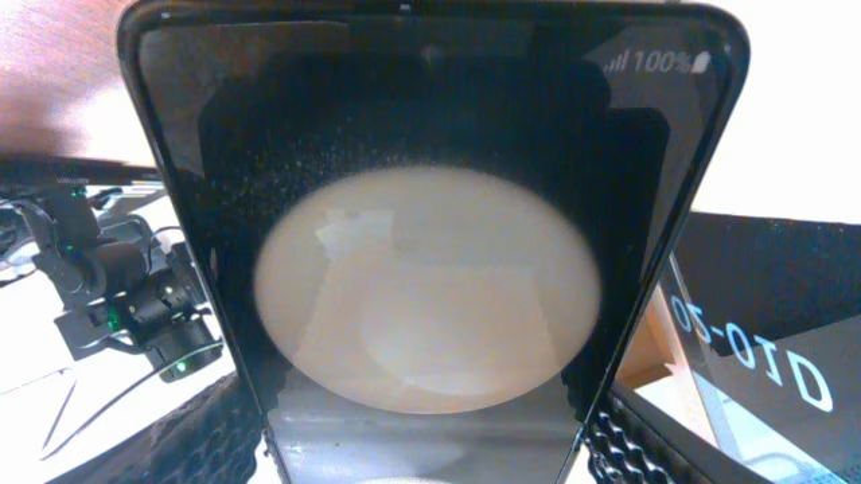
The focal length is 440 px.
[request] From where this photo was taken, how far away is the phone?
[reply] It's 2.4 inches away.
[request] need to line up on the phone, how much each way
[reply] 0.0 inches right and 2.2 inches up should do it.
